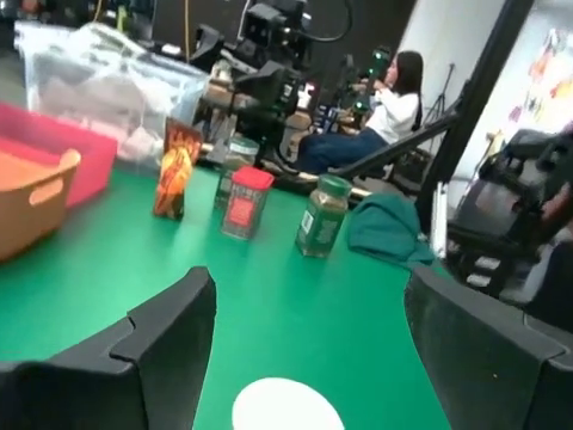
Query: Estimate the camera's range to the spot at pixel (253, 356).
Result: 338 millimetres or so.
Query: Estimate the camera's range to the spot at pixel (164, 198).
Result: 528 millimetres or so.
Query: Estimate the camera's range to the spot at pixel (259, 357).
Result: 340 millimetres or so.
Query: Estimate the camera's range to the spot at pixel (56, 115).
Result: 602 millimetres or so.
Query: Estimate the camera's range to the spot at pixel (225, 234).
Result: 546 millimetres or so.
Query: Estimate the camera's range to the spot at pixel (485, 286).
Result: 753 millimetres or so.
